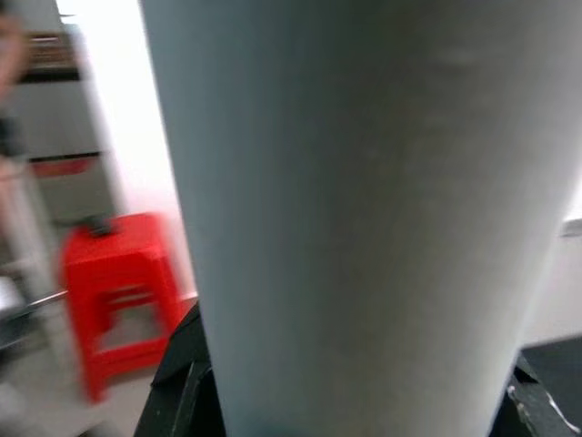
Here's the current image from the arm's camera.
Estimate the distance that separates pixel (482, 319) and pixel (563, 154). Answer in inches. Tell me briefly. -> roughly 1.0 inches
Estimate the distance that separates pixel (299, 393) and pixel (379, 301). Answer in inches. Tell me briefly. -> roughly 0.9 inches
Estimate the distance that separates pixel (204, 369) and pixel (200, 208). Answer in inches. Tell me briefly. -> roughly 1.2 inches
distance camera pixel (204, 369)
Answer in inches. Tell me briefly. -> About 2.6 inches.
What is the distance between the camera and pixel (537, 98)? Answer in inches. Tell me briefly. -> 1.8 inches, roughly.
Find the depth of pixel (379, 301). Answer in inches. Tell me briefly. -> 2.0 inches.
